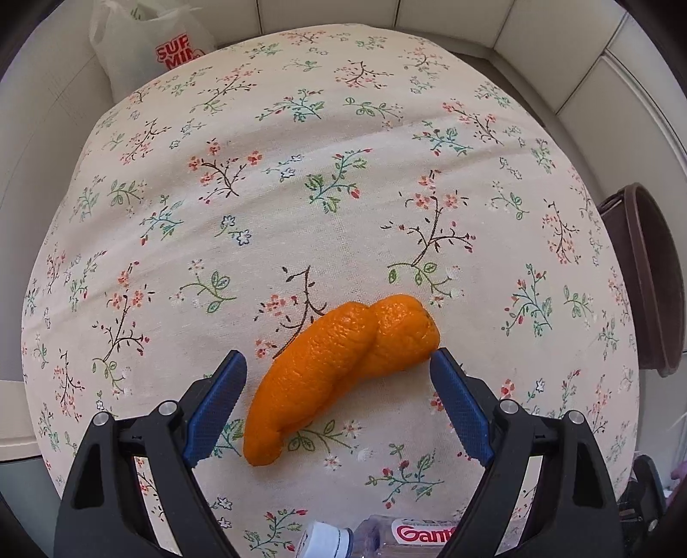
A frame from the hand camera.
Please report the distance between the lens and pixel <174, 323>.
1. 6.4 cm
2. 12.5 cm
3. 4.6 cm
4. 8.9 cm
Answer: 2
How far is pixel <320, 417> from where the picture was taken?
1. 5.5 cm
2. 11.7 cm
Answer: 2
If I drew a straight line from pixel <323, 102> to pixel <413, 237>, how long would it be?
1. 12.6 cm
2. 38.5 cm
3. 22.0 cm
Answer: 1
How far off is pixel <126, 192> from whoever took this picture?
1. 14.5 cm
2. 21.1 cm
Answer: 1
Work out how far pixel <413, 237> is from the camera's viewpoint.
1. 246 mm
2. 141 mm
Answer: 2
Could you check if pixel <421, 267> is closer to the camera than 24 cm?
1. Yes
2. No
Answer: 1
